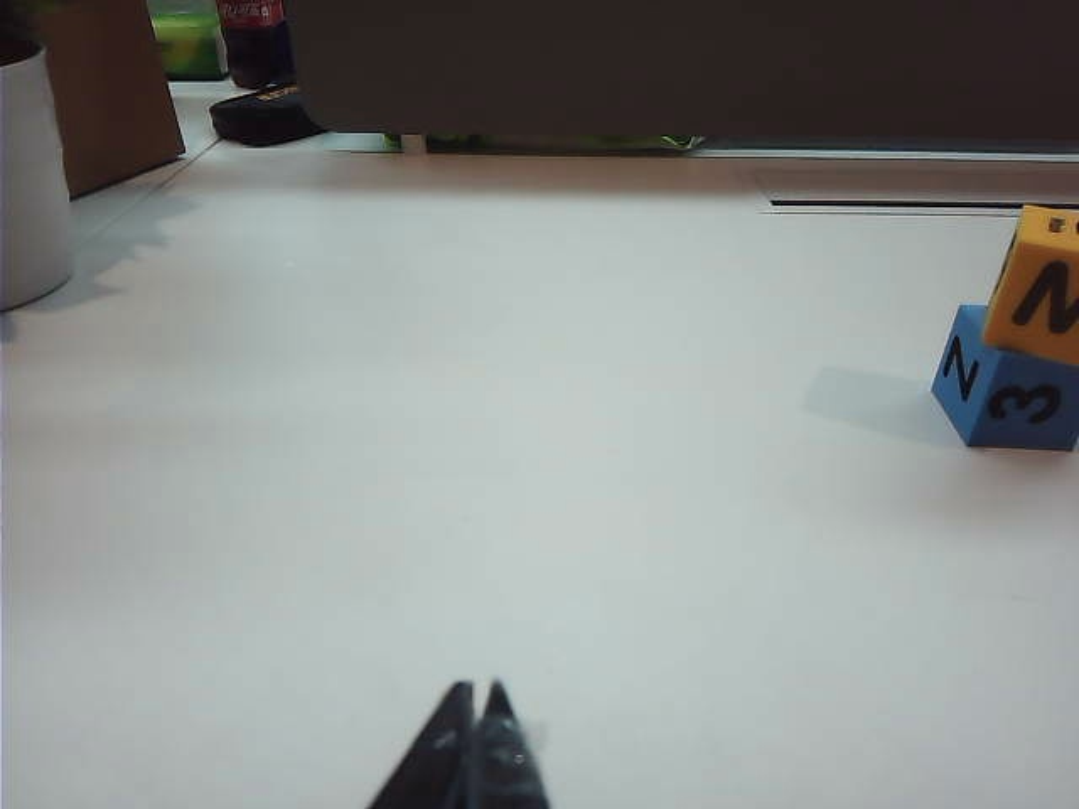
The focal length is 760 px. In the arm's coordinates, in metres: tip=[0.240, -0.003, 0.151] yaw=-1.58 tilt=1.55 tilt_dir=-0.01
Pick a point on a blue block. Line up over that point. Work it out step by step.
Blue block: pixel (1002, 396)
Going straight down, the gripper lands: below the picture
Gap right in the picture ≈ 0.210 m
Gap up in the picture ≈ 0.245 m
Picture right, in the arm's axes = (cos(yaw), sin(yaw)) = (cos(-1.58), sin(-1.58)) = (-0.009, -1.000)
Picture up, in the arm's axes = (-sin(yaw), cos(yaw)) = (1.000, -0.009)
Move = gap right * picture right + gap up * picture up = 0.210 * (-0.009, -1.000) + 0.245 * (1.000, -0.009) = (0.243, -0.212) m
Goal = tip + move = (0.240, -0.003) + (0.243, -0.212) = (0.483, -0.215) m
Length of the move = sqrt(0.243^2 + (-0.212)^2) = 0.322 m
Lined up already (within 0.02 m)? 0.322 >= 0.02, so no
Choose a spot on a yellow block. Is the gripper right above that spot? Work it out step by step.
Yellow block: pixel (1032, 319)
Going straight down, the gripper lands: below the picture
Gap right in the picture ≈ 0.212 m
Gap up in the picture ≈ 0.245 m
Picture right, in the arm's axes = (cos(yaw), sin(yaw)) = (cos(-1.58), sin(-1.58)) = (-0.009, -1.000)
Picture up, in the arm's axes = (-sin(yaw), cos(yaw)) = (1.000, -0.009)
Move = gap right * picture right + gap up * picture up = 0.212 * (-0.009, -1.000) + 0.245 * (1.000, -0.009) = (0.243, -0.214) m
Goal = tip + move = (0.240, -0.003) + (0.243, -0.214) = (0.483, -0.217) m
Length of the move = sqrt(0.243^2 + (-0.214)^2) = 0.324 m
Lined up (within 0.02 m)? 0.324 >= 0.02, so no
